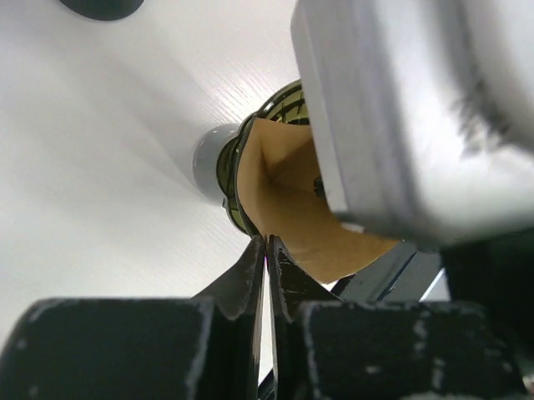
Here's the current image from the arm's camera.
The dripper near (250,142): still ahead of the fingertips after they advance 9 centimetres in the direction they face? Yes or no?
No.
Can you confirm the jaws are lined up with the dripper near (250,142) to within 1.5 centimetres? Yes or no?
No.
